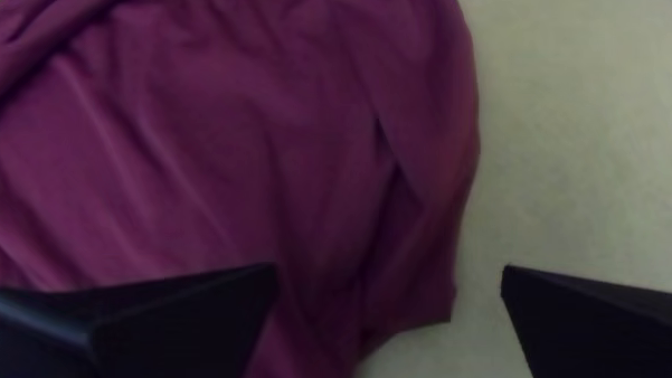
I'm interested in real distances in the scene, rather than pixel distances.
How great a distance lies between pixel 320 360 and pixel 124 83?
0.169 metres

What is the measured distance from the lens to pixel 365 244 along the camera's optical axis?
138mm

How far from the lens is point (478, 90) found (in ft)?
0.531

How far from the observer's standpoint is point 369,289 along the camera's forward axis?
136 mm

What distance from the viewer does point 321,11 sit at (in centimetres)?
18.4

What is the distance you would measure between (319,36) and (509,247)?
0.133 meters

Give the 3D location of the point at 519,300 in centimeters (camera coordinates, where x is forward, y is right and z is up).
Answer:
(9.1, 4.8, -3.0)

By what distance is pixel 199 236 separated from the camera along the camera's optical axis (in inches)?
6.06

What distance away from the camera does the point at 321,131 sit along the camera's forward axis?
161 mm

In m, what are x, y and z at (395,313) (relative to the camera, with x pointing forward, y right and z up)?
(0.135, 0.021, -0.046)

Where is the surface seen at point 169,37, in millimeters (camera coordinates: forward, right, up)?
(187, -94, 81)

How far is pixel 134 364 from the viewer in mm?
52

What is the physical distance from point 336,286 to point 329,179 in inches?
1.64

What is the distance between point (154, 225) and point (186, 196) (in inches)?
0.81

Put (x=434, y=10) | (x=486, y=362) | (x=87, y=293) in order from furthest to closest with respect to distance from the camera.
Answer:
(x=434, y=10)
(x=486, y=362)
(x=87, y=293)

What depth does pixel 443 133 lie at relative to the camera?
143mm

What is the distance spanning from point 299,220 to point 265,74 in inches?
2.91

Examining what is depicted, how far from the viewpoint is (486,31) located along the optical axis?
0.181 meters

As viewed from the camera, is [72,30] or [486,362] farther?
[72,30]

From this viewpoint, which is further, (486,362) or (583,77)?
(583,77)

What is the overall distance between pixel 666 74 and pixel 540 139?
12.2 centimetres

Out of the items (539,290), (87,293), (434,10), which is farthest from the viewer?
(434,10)

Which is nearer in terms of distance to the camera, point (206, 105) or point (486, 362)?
point (486, 362)
